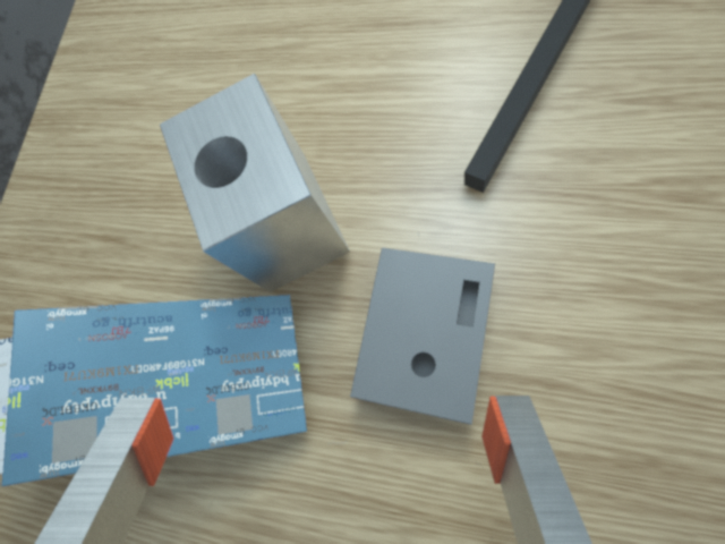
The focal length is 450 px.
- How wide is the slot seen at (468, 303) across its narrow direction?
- 0.7cm
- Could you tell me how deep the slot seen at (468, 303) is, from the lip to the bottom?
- 1.0cm
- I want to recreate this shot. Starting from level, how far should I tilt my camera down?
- 70 deg
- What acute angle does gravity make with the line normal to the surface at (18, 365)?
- 33 deg
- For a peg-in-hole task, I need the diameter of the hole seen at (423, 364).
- 1.1cm
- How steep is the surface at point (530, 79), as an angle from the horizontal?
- 0 deg
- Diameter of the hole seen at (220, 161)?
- 2.4cm
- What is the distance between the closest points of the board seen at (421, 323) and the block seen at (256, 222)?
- 1.9cm
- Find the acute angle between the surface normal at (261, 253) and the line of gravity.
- 90 deg
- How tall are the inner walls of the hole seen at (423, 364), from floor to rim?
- 1.0cm
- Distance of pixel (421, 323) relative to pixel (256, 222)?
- 8.5cm
